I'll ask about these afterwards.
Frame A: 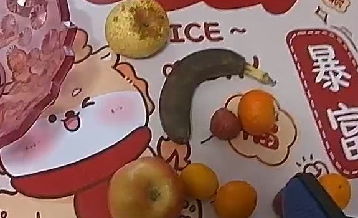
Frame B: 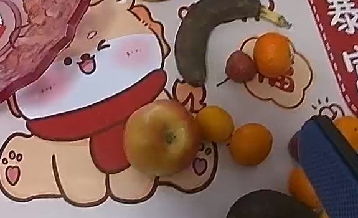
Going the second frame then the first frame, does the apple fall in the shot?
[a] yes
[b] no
[a] yes

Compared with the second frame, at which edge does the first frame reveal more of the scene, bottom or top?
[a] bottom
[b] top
[b] top

